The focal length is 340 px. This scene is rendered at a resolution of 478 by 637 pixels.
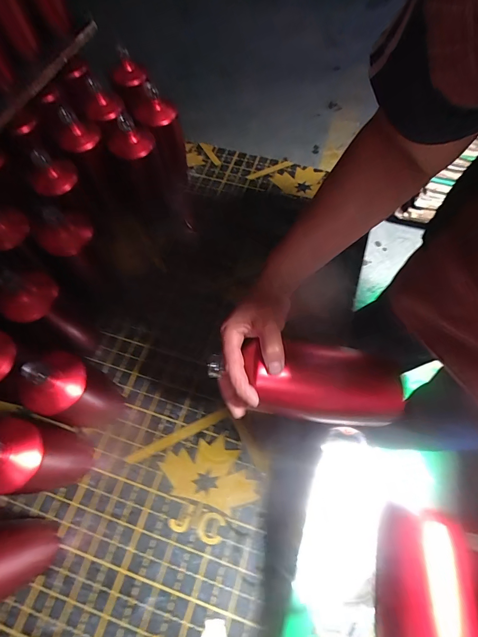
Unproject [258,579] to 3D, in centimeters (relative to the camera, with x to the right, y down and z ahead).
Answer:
(2.7, 36.2, 46.9)

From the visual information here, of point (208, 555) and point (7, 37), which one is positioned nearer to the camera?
point (208, 555)

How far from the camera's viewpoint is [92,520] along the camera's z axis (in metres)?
0.50

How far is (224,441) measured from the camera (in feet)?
1.78

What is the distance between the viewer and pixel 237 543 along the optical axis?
1.598 ft

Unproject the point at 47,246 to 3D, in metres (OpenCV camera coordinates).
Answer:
(-0.272, -0.103, 0.482)

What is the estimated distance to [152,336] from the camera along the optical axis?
0.62 metres

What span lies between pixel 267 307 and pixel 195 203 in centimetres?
48.1

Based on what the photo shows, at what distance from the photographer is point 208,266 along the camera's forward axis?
68.0cm

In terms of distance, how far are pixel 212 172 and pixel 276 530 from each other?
0.72 m

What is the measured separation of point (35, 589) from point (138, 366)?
329 millimetres

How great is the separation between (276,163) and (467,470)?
114.5 centimetres

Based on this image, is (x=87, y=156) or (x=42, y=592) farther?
(x=87, y=156)

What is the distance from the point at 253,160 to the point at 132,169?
310 mm

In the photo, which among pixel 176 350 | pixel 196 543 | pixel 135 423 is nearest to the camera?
pixel 196 543

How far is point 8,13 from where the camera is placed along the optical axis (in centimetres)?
51.4

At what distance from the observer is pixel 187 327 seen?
2.056 ft

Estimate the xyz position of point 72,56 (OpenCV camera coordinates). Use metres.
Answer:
(-0.305, -0.479, 0.620)

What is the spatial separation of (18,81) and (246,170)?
17.67 inches

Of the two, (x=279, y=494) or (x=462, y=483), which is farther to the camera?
(x=462, y=483)

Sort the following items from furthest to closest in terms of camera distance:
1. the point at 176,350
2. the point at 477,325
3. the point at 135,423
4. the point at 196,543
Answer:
1. the point at 176,350
2. the point at 135,423
3. the point at 196,543
4. the point at 477,325

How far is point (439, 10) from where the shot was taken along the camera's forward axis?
173mm

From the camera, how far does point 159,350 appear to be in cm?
60.8
